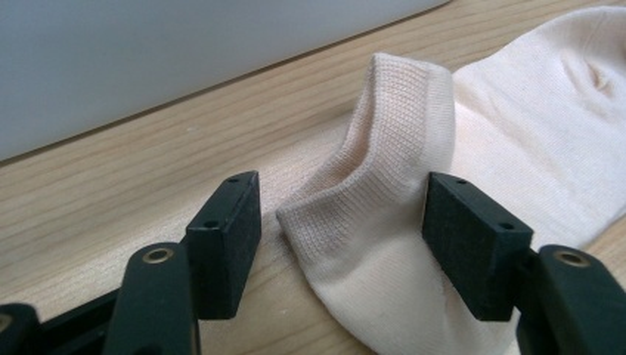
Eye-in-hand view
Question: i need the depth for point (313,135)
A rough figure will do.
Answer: Around 129 mm.

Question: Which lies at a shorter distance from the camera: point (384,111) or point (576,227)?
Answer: Point (384,111) is closer to the camera.

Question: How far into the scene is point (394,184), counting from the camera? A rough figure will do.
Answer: It's roughly 88 mm from the lens.

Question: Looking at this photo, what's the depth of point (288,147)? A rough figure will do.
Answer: About 126 mm.

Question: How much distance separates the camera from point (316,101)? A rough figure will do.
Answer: Estimated at 138 mm.

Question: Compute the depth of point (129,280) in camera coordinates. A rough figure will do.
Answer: Estimated at 57 mm.

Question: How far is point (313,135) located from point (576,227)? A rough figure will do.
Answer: Roughly 104 mm.

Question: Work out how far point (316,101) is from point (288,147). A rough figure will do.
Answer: That's roughly 27 mm.

